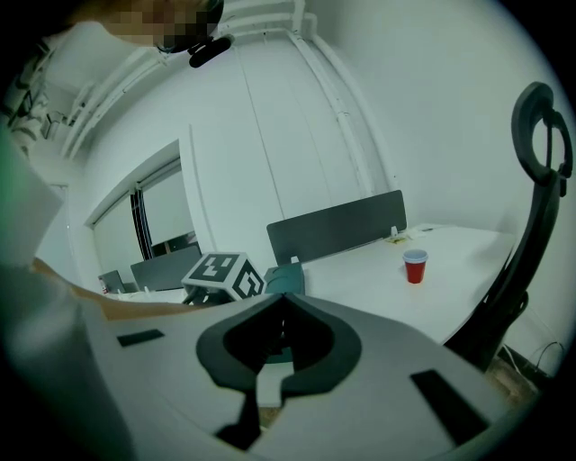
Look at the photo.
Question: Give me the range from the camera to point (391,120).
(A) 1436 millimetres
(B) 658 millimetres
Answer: (B)

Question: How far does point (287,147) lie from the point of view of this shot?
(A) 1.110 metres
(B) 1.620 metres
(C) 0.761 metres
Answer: (C)

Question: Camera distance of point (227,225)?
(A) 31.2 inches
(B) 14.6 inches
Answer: (A)

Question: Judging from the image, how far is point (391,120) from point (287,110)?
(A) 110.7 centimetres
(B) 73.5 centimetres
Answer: (B)

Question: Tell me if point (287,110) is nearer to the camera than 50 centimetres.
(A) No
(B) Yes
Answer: (A)

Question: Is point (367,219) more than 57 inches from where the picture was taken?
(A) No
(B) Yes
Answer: (A)

